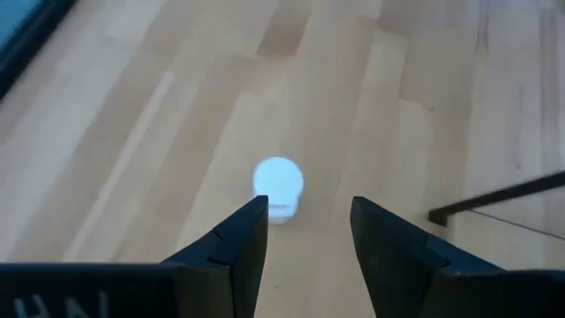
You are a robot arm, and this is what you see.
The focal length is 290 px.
Query: How far away from the viewer does the surface at (399, 35) sit in cm?
Result: 39.4 cm.
Query: What depth does the camera see the surface at (442, 203) at in cm?
Result: 31.9 cm.
Query: Depth check: which is nearer the camera, the surface at (265, 200) or the surface at (439, 261)?
Result: The surface at (439, 261).
Query: farther from camera: the surface at (267, 71) or the surface at (463, 19)?
Result: The surface at (463, 19).
Query: i need the depth for the surface at (405, 54)
Measure in cm.
Result: 38.5 cm.
